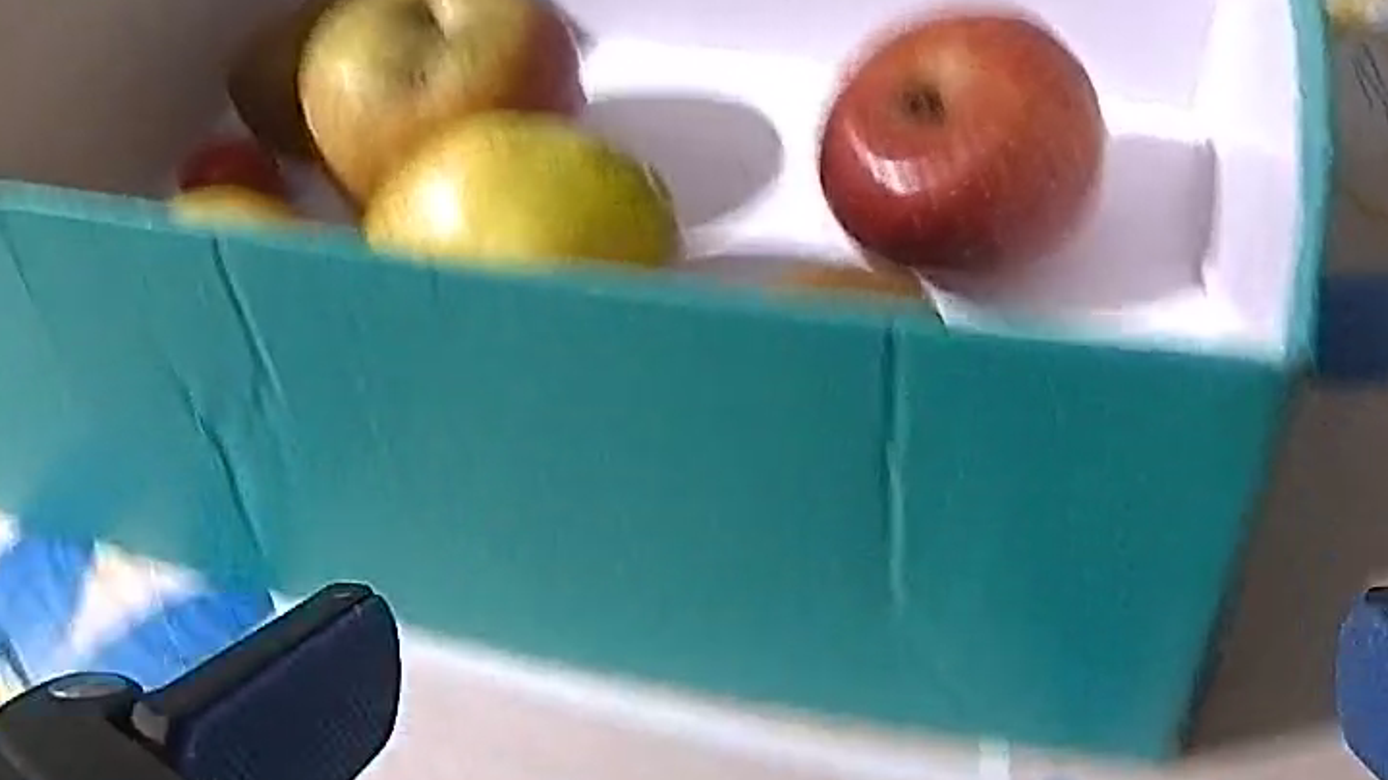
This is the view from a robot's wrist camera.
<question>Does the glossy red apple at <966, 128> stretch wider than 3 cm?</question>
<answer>Yes.</answer>
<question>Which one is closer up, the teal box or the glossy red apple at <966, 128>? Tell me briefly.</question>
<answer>Going with the teal box.</answer>
